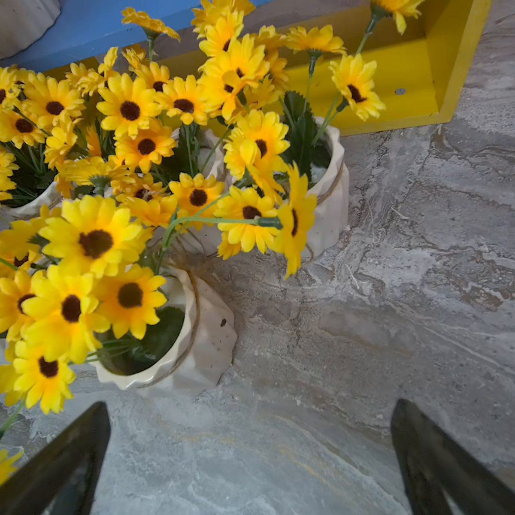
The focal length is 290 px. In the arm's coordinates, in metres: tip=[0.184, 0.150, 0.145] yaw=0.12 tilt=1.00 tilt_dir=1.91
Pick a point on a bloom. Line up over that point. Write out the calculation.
Bloom: at (353, 72)
Going straight down, the gripper lands at: (315, 422)
Gap right in the picture ≈ 0.056 m
Gap up in the picture ≈ 0.165 m
Picture right, in the arm's axes = (cos(yaw), sin(yaw)) = (cos(0.12), sin(0.12)) = (0.993, 0.120)
Picture up, in the arm's axes = (-sin(yaw), cos(yaw)) = (-0.120, 0.993)
Move = gap right × picture right + gap up × picture up = 0.056 × (0.993, 0.120) + 0.165 × (-0.120, 0.993) = (0.036, 0.171) m
Target = tip + move = (0.184, 0.150) + (0.036, 0.171) = (0.220, 0.321) m
Length of the move = √(0.036² + 0.171²) = 0.175 m
Lined up already (within 0.02 m)? 0.175 ≥ 0.02, so no
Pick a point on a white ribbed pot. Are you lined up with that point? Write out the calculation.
White ribbed pot: at (7, 24)
Going straight down, the gripper lands at: (315, 422)
Gap right in the picture ≈ -0.252 m
Gap up in the picture ≈ 0.329 m
Picture right, in the arm's axes = (cos(yaw), sin(yaw)) = (cos(0.12), sin(0.12)) = (0.993, 0.120)
Picture up, in the arm's axes = (-sin(yaw), cos(yaw)) = (-0.120, 0.993)
Move = gap right × picture right + gap up × picture up = -0.252 × (0.993, 0.120) + 0.329 × (-0.120, 0.993) = (-0.290, 0.296) m
Target = tip + move = (0.184, 0.150) + (-0.290, 0.296) = (-0.106, 0.446) m
Length of the move = √((-0.290)² + 0.296²) = 0.414 m
Lined up (within 0.02 m)? 0.414 ≥ 0.02, so no
